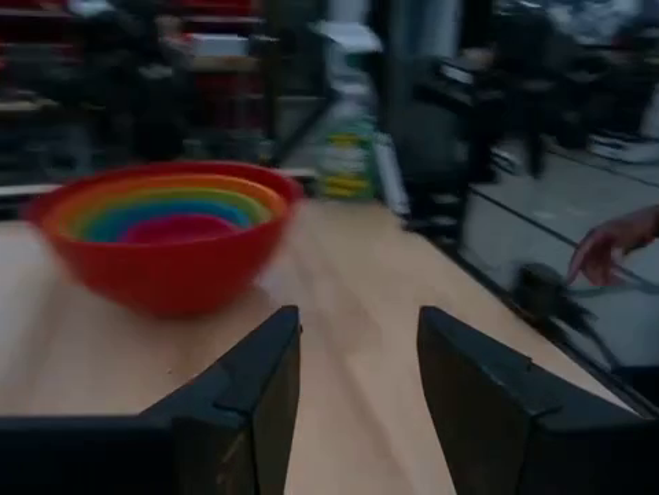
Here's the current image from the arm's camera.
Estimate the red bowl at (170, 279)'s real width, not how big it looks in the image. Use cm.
approx. 19.4 cm
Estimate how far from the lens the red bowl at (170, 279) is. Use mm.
approx. 364 mm
